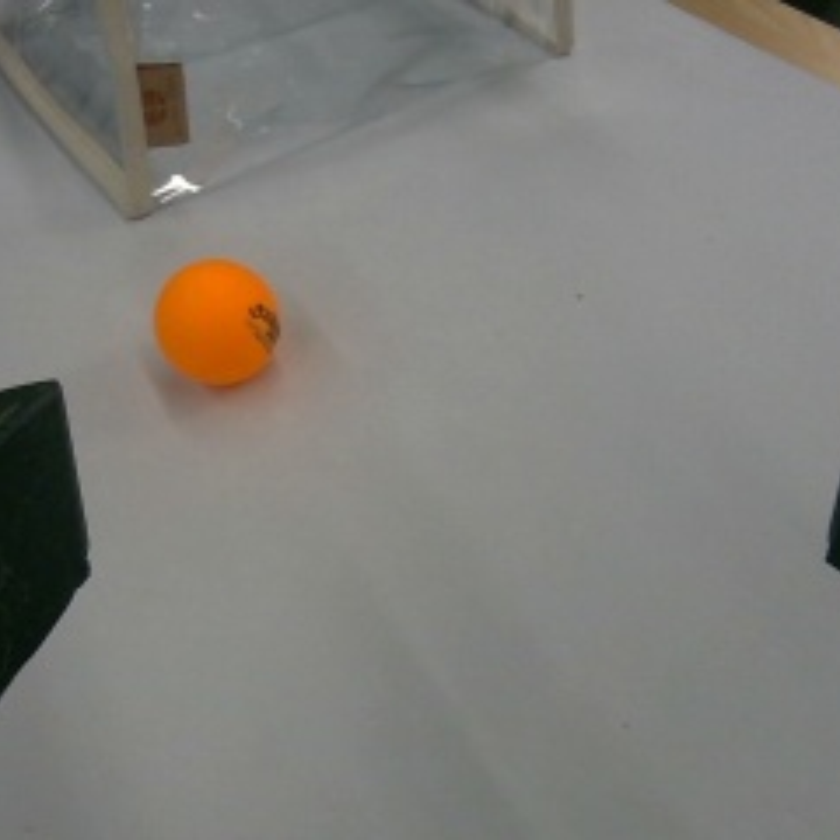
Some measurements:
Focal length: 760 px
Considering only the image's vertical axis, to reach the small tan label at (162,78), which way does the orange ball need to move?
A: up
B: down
A

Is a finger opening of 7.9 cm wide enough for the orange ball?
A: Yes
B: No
A

